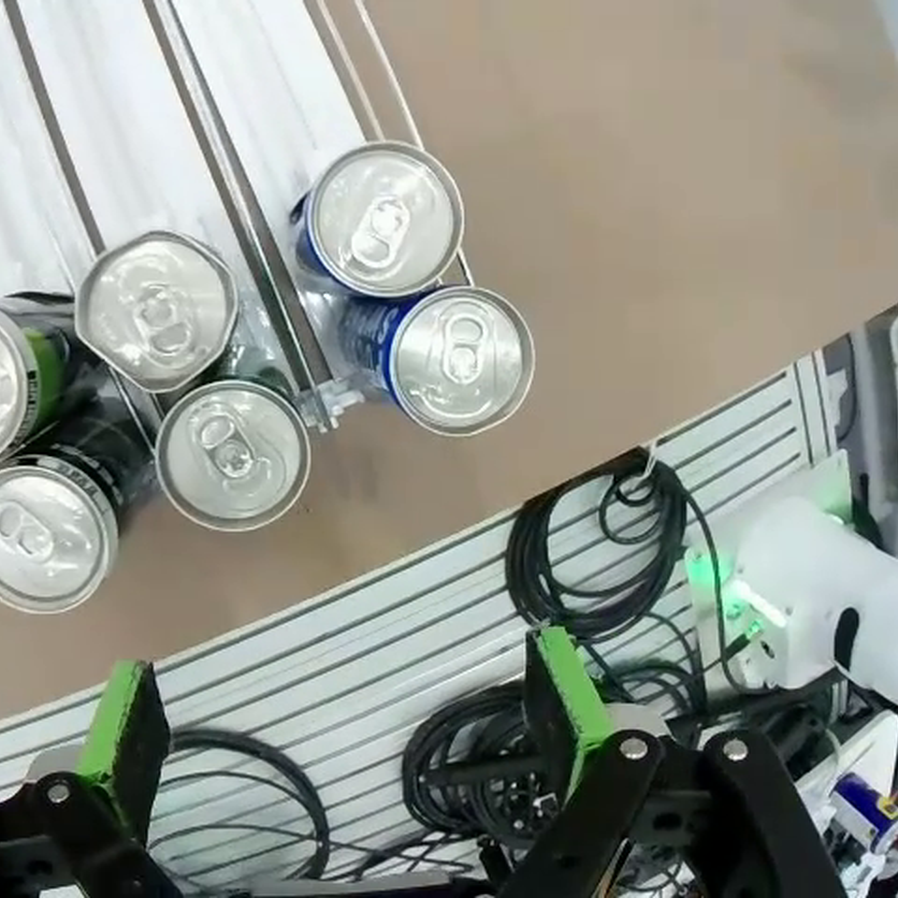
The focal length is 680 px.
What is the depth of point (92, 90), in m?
0.298
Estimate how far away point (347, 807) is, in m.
0.605
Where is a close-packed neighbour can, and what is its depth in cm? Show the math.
Location: (448, 354)
Opposite edges: (429, 295), (449, 434)
Apparent size = sqrt((449 - 429)^2 + (434 - 295)^2) = 140 px
Real size ≈ 4.7 cm
Depth = focal length * real size / apparent size = 680 * 4.7 / 140 = 22.8 cm
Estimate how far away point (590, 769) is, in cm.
9.4
